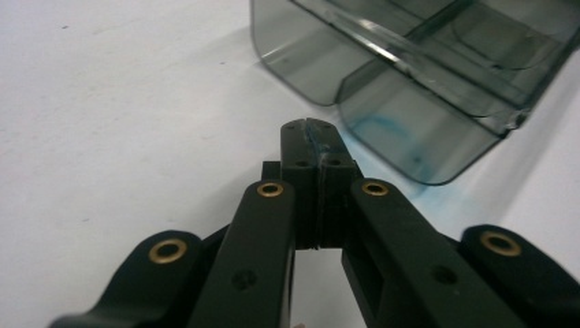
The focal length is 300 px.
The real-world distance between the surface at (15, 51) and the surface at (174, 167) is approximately 111 millimetres.
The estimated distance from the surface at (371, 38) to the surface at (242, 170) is 73 millimetres.
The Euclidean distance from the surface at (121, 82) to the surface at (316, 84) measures 98 millimetres.
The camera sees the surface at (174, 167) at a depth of 127 millimetres.
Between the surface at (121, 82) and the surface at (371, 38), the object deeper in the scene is the surface at (121, 82).
